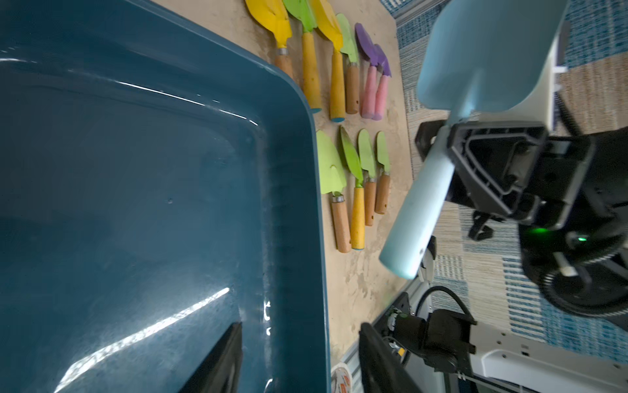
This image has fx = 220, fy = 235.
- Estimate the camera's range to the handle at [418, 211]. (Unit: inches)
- 6.0 inches
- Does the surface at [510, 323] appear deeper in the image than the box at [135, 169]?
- yes
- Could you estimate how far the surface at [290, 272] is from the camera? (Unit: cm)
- 24.8 centimetres
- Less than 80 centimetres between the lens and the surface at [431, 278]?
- yes
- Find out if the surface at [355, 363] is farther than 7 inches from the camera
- yes
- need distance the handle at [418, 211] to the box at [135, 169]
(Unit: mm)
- 213 millimetres
